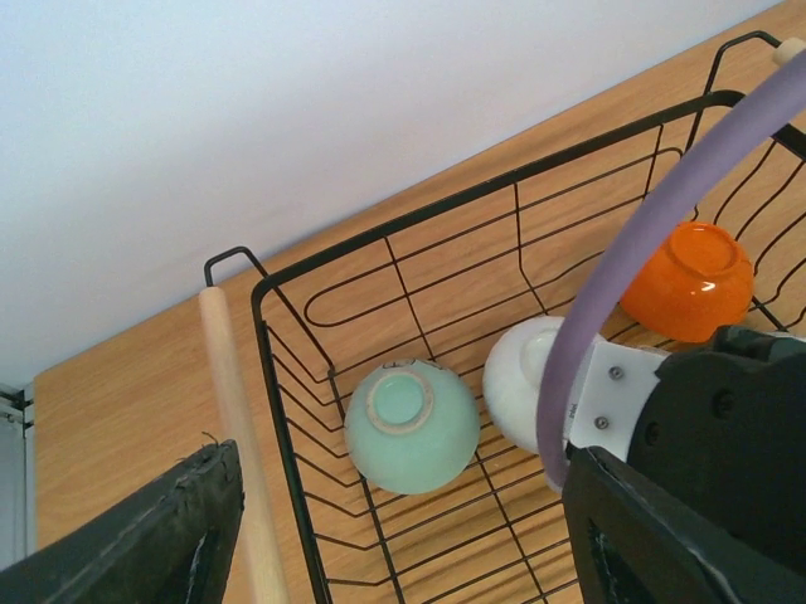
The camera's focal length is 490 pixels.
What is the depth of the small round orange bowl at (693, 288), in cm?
39.9
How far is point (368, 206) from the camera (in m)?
0.62
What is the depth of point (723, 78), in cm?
61.0
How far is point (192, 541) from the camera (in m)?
0.07
